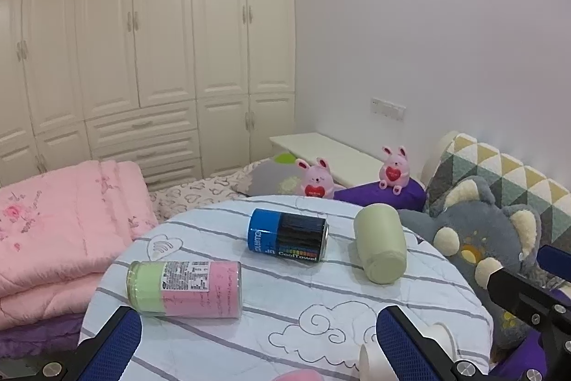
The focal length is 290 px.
[request] For my lab report, what is the width of the blue-black can at (x=277, y=234)? Reply in plain English.
[reply] Probably around 2.5 in.
[request] If you stretched a string from the blue-black can at (x=277, y=234) straight to the pink quilt at (x=33, y=253), how long would it be? Reply in plain English.
[reply] Straight line: 29.3 in.
[request] Which has the larger distance to the camera, the blue-black can at (x=277, y=234) or the pink quilt at (x=33, y=253)? Reply in plain English.
[reply] My answer is the pink quilt.
[request] Need to know how long the blue-black can at (x=277, y=234) is before moving on. Reply in plain English.
[reply] About 4.3 in.
